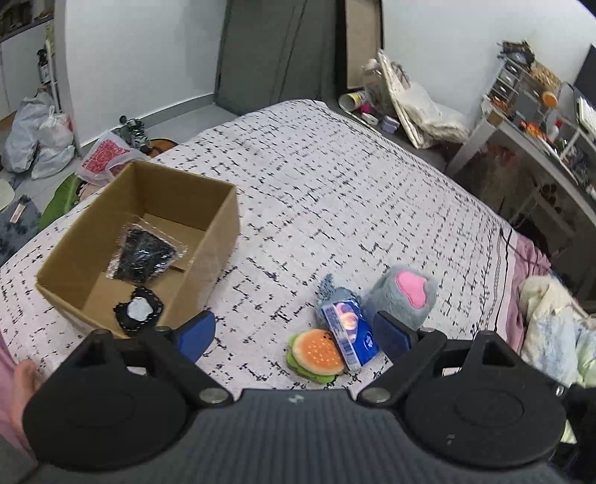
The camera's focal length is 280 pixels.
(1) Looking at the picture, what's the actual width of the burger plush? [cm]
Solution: 5.0 cm, roughly.
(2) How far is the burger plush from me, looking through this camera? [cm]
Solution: Around 26.0 cm.
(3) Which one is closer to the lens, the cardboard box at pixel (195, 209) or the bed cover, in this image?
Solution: The cardboard box is nearer the lens.
